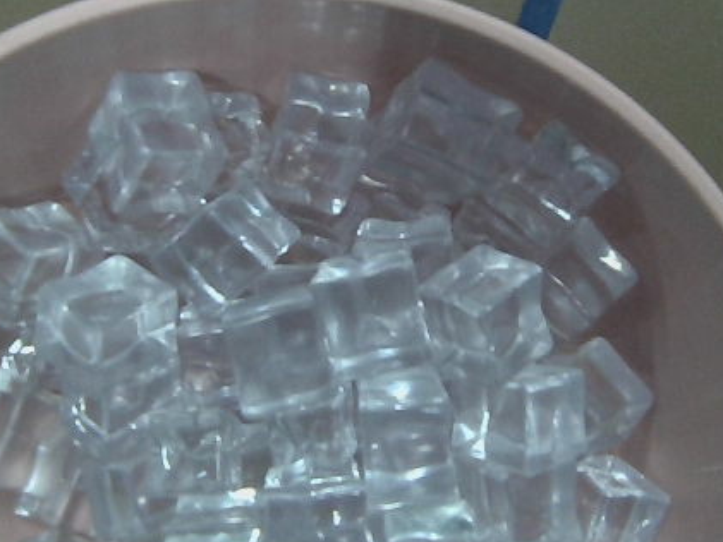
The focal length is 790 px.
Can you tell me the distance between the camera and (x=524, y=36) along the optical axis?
128mm

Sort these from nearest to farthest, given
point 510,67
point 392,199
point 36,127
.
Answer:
point 510,67
point 36,127
point 392,199

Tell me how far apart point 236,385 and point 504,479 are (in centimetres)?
6.4

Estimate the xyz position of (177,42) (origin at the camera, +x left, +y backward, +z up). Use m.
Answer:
(0.036, -0.153, 0.044)

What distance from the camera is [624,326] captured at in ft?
0.631

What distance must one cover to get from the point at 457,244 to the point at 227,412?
0.066 meters

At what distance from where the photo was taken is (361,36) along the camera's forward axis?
15.2cm

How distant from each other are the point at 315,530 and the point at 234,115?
0.095 meters

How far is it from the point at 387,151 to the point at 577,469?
8.5 centimetres

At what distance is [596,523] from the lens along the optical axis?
0.621 feet

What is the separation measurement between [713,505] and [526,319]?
5.8 cm

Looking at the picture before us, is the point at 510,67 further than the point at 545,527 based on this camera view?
No

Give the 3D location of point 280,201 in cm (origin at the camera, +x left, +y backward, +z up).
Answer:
(1.9, -18.6, 1.6)

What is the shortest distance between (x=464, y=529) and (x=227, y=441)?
5.7 cm

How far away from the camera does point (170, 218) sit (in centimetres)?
17.8

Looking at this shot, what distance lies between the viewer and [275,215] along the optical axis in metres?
0.186

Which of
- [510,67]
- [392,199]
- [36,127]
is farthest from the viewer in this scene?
[392,199]

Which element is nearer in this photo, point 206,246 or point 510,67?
point 510,67

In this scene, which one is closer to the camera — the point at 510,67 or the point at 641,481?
the point at 510,67

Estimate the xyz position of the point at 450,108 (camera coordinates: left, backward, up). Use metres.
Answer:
(-0.018, -0.162, 0.034)

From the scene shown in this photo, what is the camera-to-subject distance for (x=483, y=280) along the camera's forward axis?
176 millimetres

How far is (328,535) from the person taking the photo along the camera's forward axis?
0.183m

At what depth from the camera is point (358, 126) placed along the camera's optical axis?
0.581 ft
